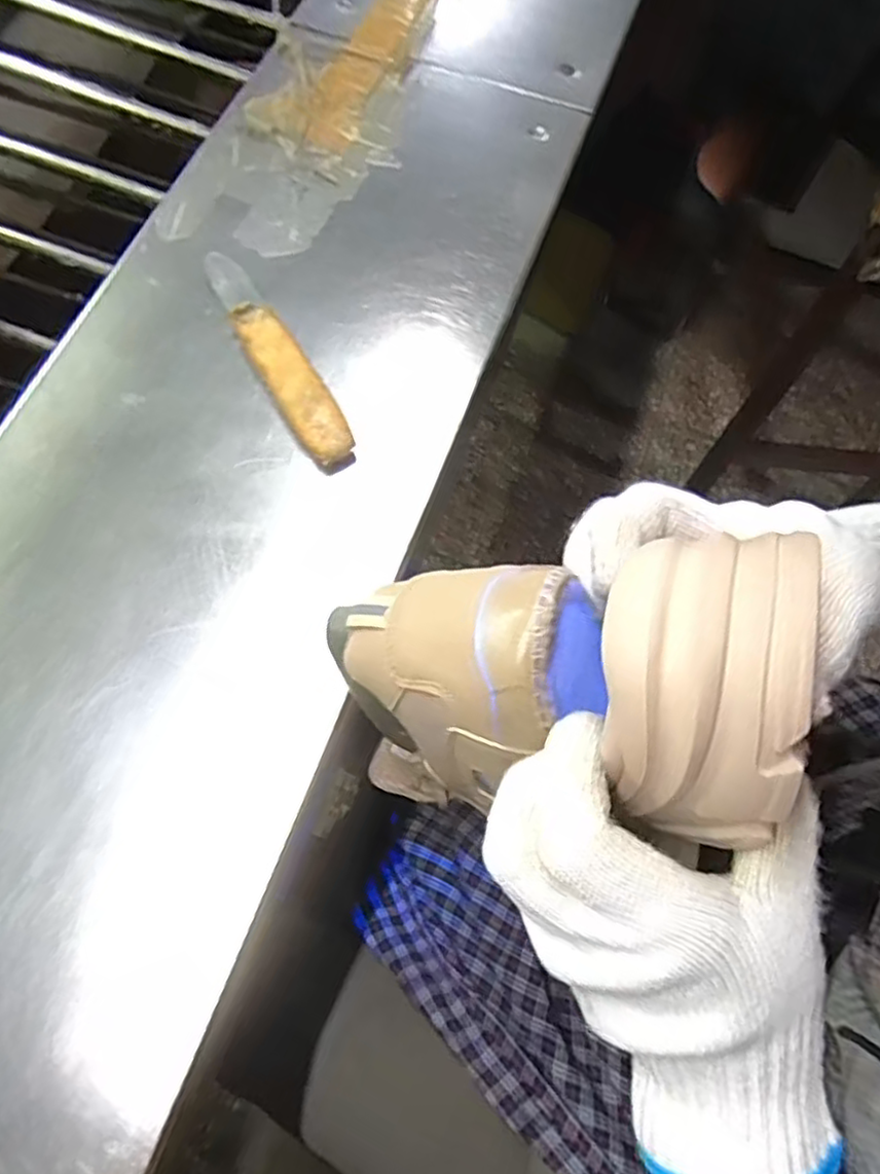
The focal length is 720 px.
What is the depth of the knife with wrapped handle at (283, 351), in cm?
41.2
